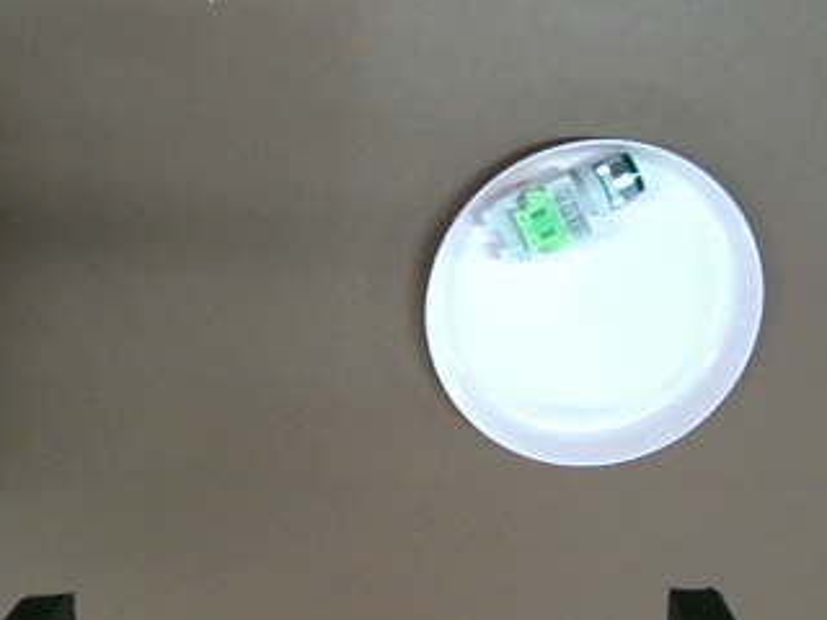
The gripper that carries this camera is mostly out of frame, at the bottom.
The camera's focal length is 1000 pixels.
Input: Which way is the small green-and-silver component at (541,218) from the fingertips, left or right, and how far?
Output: 0.066 m right
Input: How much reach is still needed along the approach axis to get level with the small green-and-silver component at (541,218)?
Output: 0.353 m
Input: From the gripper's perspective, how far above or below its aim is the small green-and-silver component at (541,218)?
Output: 0.034 m up
